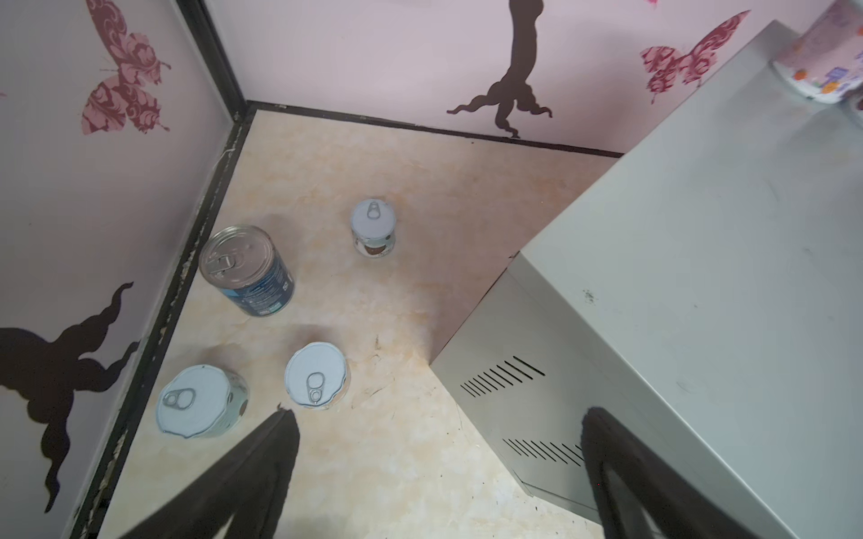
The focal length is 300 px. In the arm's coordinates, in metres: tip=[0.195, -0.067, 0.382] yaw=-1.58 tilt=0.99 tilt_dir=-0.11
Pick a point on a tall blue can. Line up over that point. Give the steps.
Tall blue can: pixel (247, 271)
Spot straight below the gripper: (394, 437)
Error right in the image ≈ -0.197 m
Error up in the image ≈ 0.172 m
Image right, in the arm's axes = (cos(yaw), sin(yaw)) = (cos(-1.58), sin(-1.58)) = (-0.009, -1.000)
Image up, in the arm's axes = (-sin(yaw), cos(yaw)) = (1.000, -0.009)
Move = error right * image right + error up * image up = -0.197 * (-0.009, -1.000) + 0.172 * (1.000, -0.009) = (0.174, 0.195) m
Target = tip + move = (0.195, -0.067) + (0.174, 0.195) = (0.369, 0.128) m
Distance to move = sqrt(0.174^2 + 0.195^2) = 0.261 m
Lined up before the move (within 0.02 m)? 0.261 >= 0.02, so no
